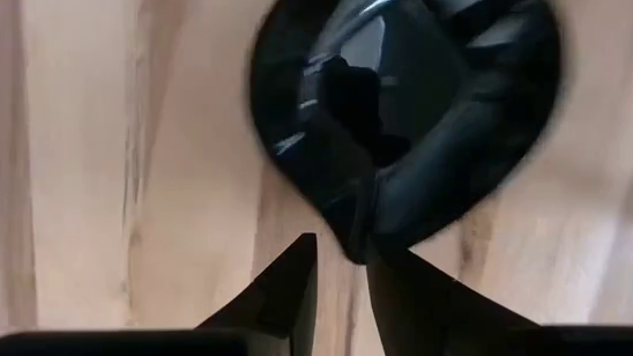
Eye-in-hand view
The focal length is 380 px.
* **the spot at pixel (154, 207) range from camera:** 0.142 metres
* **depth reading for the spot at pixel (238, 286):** 0.148 metres
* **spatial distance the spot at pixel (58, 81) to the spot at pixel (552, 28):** 0.173 metres
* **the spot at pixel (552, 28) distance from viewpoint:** 0.122 metres
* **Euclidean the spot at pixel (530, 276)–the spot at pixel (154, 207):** 0.148 metres
